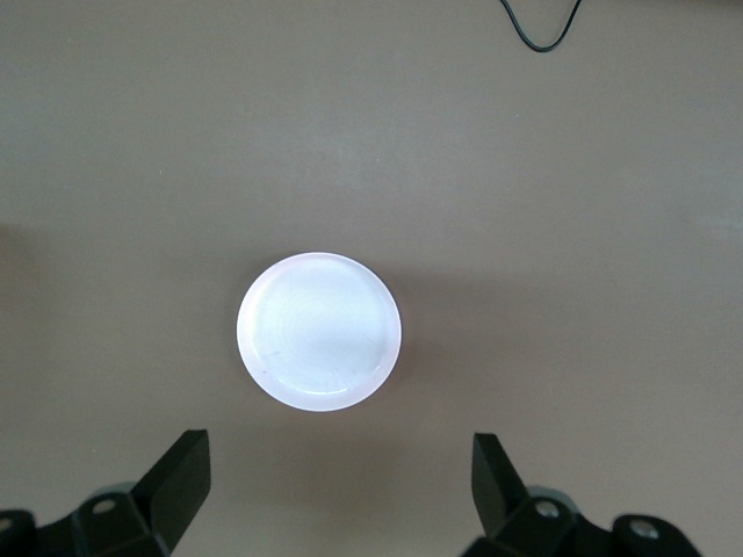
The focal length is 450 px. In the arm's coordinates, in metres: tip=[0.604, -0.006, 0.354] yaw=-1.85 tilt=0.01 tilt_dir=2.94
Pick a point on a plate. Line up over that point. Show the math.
Plate: pixel (318, 318)
Where the gripper would land: (361, 292)
Error right in the image ≈ -0.050 m
Error up in the image ≈ -0.029 m
Image right, in the arm's axes = (cos(yaw), sin(yaw)) = (cos(-1.85), sin(-1.85)) = (-0.276, -0.961)
Image up, in the arm's axes = (-sin(yaw), cos(yaw)) = (0.961, -0.276)
Move = error right · image right + error up · image up = -0.050 · (-0.276, -0.961) + (-0.029) · (0.961, -0.276) = (-0.014, 0.056) m
Target = tip + move = (0.604, -0.006) + (-0.014, 0.056) = (0.590, 0.050) m
Distance to move = √((-0.014)² + 0.056²) = 0.058 m
Already lined up (within 0.02 m)? 0.058 ≥ 0.02, so no
